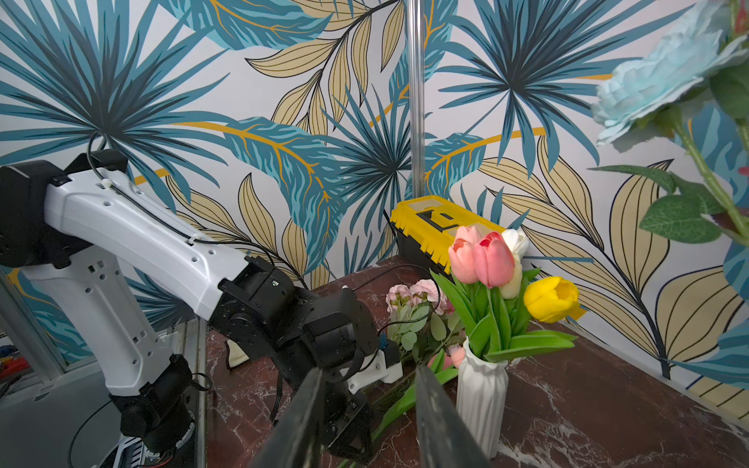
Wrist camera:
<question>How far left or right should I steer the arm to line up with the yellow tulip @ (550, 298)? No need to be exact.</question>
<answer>About 0.16 m to the right, I think.</answer>
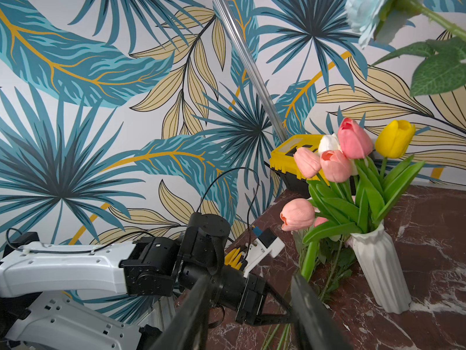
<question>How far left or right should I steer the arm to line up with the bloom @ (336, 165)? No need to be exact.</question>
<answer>About 0.10 m to the right, I think.</answer>
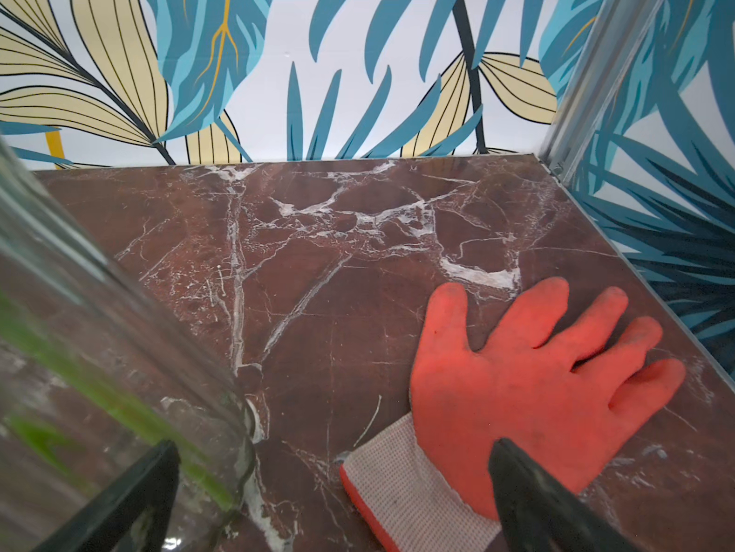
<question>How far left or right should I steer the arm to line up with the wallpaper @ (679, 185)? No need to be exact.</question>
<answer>About 0.32 m to the right, I think.</answer>
